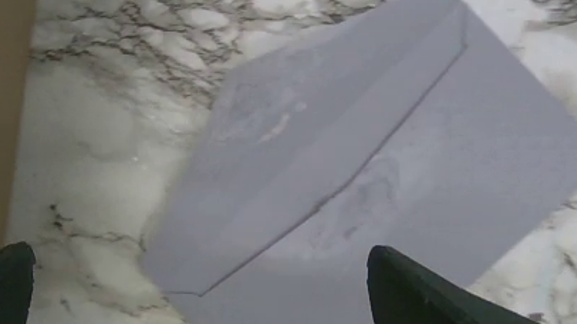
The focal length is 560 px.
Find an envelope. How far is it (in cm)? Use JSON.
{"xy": [397, 129], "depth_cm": 29.6}
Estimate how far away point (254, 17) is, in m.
0.300
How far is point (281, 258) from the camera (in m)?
0.305
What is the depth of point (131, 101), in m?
0.308
